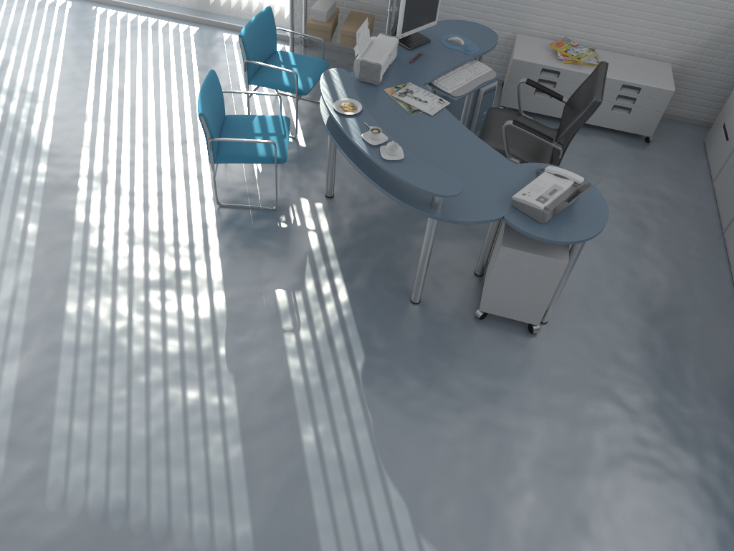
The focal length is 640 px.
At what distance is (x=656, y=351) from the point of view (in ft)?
12.1

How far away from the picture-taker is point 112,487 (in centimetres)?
290

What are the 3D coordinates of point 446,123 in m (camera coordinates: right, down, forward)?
(0.47, -0.90, 3.74)

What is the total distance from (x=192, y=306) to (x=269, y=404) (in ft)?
2.60

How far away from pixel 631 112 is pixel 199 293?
3.58 meters

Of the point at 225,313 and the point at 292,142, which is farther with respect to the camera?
the point at 292,142

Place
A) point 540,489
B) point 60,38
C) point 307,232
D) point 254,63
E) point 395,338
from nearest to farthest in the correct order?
point 540,489 < point 395,338 < point 307,232 < point 254,63 < point 60,38

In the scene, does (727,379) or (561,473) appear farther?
(727,379)

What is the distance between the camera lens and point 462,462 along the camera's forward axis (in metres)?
3.13

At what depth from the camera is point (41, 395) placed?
10.4 feet

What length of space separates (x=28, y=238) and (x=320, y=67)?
7.64 feet

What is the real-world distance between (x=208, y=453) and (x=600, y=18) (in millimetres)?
4313

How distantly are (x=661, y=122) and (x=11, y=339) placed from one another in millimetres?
5058

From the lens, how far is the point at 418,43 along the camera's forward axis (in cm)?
431

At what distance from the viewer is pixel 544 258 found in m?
3.29

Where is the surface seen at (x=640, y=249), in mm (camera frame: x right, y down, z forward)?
(1837, -176, 4270)

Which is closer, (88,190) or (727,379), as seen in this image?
(727,379)

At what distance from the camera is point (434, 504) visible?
2970 millimetres

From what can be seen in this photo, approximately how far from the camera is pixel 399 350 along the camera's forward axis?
11.6ft

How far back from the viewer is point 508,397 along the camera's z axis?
340 cm

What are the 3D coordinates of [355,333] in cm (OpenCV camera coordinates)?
(-7, 33, 360)

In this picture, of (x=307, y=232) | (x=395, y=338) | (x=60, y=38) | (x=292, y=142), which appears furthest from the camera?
(x=60, y=38)

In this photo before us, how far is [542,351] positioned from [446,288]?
2.22 feet
